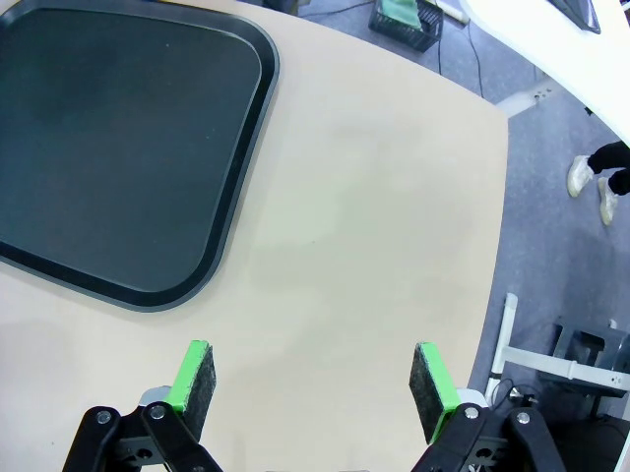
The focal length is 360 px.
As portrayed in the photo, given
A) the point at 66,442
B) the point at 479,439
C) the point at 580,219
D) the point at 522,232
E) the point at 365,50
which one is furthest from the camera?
the point at 580,219

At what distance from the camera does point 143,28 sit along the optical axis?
0.266 metres

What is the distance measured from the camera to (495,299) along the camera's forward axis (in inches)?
50.61

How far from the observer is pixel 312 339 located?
290 mm

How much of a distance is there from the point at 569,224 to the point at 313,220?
1683mm

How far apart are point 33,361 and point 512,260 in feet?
4.980

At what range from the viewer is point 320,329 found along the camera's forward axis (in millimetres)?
292

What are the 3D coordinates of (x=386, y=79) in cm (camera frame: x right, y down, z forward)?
(7.0, -16.5, 32.7)

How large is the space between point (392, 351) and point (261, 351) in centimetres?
11.7

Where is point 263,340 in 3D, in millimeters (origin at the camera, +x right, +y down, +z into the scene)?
(-43, 79, 280)

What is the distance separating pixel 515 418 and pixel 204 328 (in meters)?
0.239

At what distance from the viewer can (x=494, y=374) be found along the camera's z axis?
48.84 inches

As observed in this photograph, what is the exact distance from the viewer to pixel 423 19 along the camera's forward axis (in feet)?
4.268

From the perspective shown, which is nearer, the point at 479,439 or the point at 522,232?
the point at 479,439

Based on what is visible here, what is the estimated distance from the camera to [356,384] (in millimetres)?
297

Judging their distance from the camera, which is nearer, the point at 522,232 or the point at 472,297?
the point at 472,297

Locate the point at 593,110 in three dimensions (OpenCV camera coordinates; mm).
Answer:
(475, -228, 446)

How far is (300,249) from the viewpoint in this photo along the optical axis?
0.293 metres

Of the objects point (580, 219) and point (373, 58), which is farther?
point (580, 219)

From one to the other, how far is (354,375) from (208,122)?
9.86 inches

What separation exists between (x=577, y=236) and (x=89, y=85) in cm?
192.6

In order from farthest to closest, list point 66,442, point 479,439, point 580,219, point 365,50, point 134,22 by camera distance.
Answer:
point 580,219
point 365,50
point 134,22
point 66,442
point 479,439

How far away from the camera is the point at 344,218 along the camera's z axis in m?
0.305
